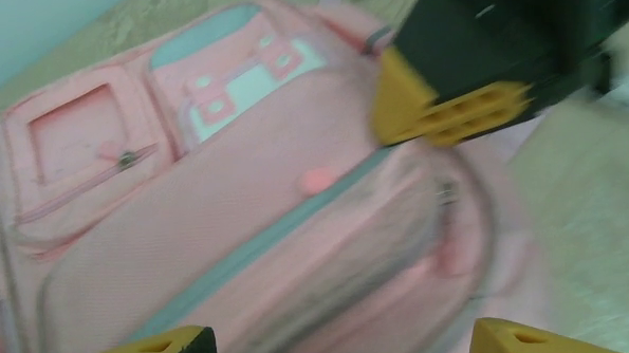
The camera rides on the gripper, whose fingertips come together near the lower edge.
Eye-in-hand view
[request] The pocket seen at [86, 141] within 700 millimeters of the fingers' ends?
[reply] yes
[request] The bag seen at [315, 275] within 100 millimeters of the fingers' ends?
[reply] yes
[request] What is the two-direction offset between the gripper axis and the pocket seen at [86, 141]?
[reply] 191 millimeters left, 32 millimeters down
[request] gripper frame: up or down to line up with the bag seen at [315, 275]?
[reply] down
